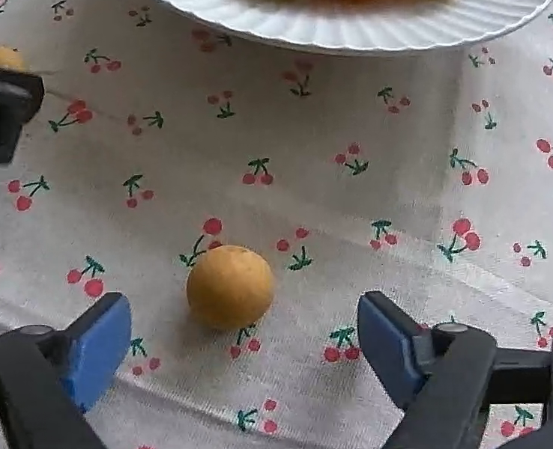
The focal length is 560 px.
| measured depth of point (x=309, y=195) (mm) | 192 |
| d(point (x=310, y=150), point (x=109, y=117)) (mm) | 78 |
| point (x=310, y=150) depth value (mm) | 200 |
| camera range to point (x=321, y=150) (mm) | 200 |
